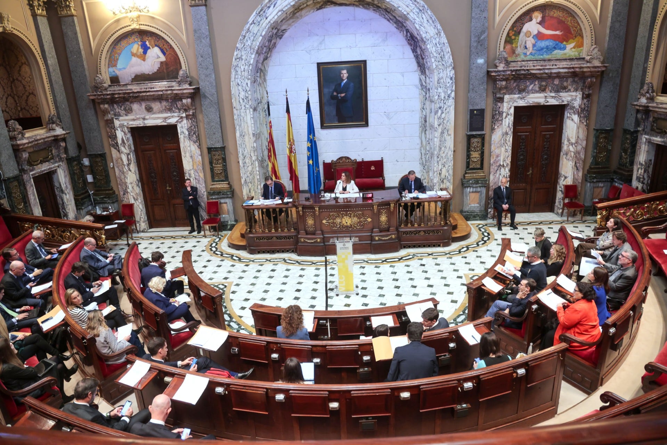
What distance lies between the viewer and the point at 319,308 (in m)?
7.32

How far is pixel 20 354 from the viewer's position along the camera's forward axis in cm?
521

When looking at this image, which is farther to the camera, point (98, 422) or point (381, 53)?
point (381, 53)

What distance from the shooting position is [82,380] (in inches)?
149

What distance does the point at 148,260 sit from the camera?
298 inches

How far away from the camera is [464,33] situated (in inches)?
399

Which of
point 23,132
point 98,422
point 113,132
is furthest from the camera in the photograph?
point 113,132

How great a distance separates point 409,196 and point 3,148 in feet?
26.7

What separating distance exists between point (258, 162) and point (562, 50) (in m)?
7.51

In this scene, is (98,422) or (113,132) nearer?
(98,422)

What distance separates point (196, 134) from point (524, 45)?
7.93m

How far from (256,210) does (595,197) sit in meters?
8.17

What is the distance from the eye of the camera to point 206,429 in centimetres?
424

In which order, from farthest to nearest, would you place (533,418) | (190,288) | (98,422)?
(190,288)
(533,418)
(98,422)

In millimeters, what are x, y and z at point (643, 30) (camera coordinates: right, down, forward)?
(6549, -4057, 9484)

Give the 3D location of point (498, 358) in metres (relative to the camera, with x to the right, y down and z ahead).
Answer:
(1.52, 1.25, 4.14)

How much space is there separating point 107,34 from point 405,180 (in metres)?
7.68

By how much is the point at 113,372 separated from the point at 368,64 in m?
9.53

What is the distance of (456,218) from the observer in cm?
1082

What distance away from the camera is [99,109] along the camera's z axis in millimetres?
10875

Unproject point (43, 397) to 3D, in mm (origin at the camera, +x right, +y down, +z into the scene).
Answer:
(-3074, 1851, 4766)

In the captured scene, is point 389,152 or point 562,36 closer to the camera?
point 562,36

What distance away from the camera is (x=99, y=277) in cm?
768
